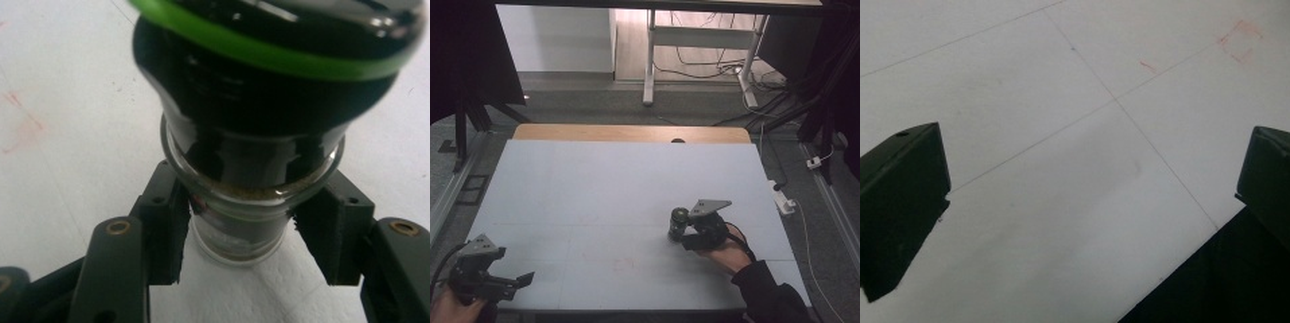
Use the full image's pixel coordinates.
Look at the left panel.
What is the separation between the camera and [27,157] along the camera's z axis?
0.524 ft

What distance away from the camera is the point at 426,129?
0.158 metres

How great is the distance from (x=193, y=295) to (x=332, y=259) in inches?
2.72

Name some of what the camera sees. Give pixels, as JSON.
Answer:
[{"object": "grinder jar", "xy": [267, 128]}]

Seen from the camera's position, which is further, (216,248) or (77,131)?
(77,131)

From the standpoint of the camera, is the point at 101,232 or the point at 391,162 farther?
the point at 391,162

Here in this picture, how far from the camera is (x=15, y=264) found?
0.434 ft

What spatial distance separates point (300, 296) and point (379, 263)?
0.067m

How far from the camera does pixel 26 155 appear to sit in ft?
0.525

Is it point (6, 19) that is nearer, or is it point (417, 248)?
point (417, 248)

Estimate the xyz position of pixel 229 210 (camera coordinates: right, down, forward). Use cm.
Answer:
(0.3, 1.1, 6.8)

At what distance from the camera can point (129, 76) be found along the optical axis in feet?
0.611

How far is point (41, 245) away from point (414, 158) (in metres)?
0.190

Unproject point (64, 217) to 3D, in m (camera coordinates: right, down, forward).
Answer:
(-0.073, 0.027, 0.142)

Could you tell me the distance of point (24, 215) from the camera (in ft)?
0.470

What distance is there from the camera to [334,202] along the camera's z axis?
0.247ft

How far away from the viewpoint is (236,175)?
0.198 feet

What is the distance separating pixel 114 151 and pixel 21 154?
5.3 centimetres
